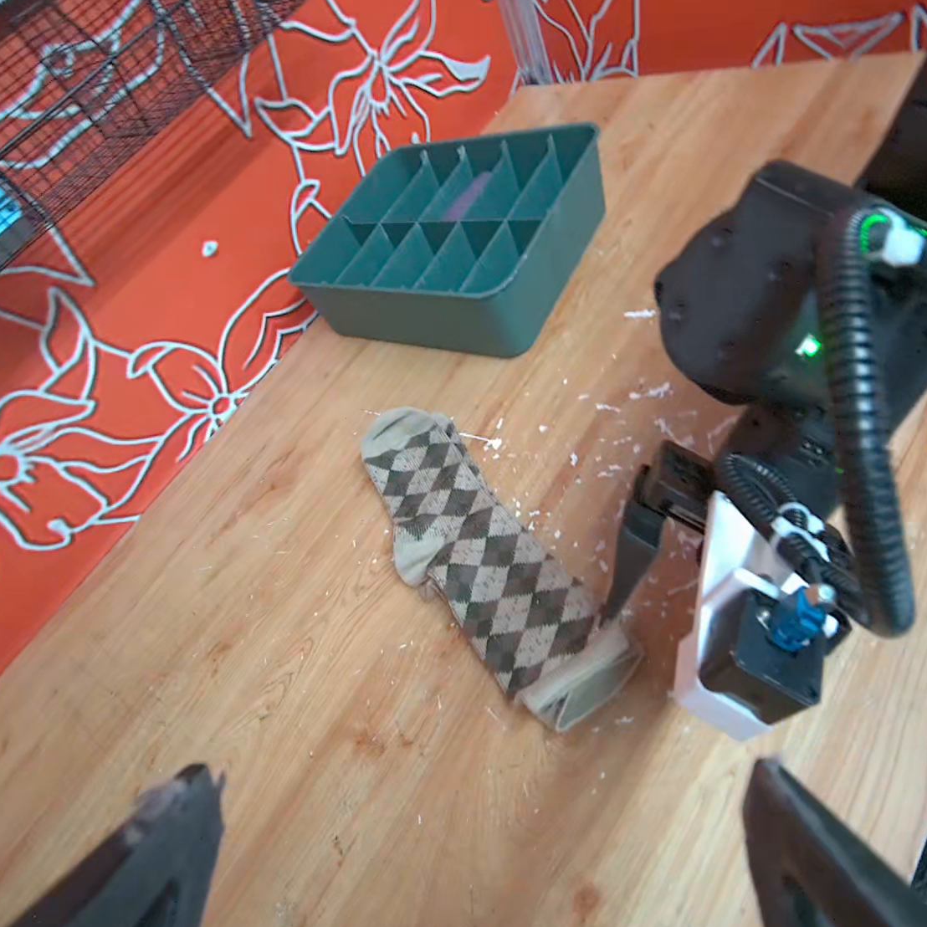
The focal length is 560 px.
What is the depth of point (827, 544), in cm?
24.3
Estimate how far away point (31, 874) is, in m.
0.45
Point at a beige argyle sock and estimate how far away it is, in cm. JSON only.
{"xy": [483, 552], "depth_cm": 43.1}
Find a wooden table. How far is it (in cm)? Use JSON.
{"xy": [266, 770], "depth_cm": 41.7}
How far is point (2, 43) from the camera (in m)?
0.47
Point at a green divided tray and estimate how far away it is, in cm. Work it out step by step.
Pixel: (412, 322)
Edges: (290, 273), (595, 233)
Size in the image = sqrt((595 - 290)**2 + (273 - 233)**2) = 308 px
Physical size ~ 34.5 cm
Distance from the camera = focal length * physical size / size in the image = 560 * 34.5 / 308 = 62.7 cm
